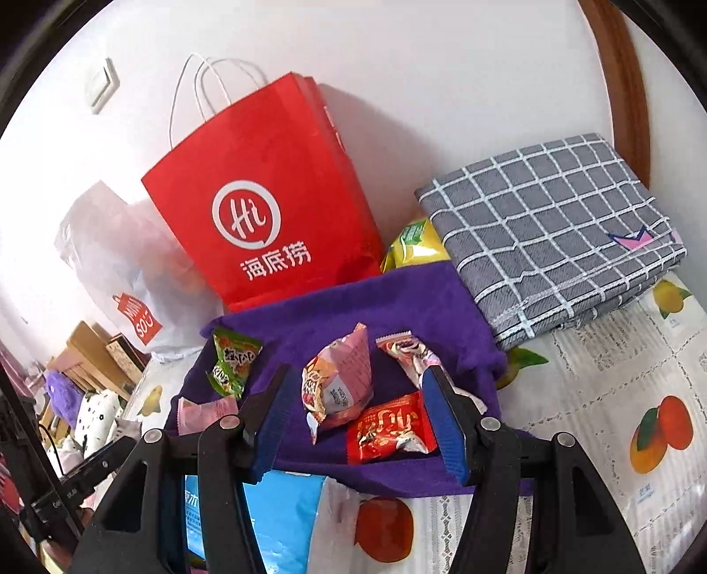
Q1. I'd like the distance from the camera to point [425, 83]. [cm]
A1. 25.2

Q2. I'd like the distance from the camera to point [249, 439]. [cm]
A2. 6.9

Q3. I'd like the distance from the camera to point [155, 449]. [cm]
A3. 5.3

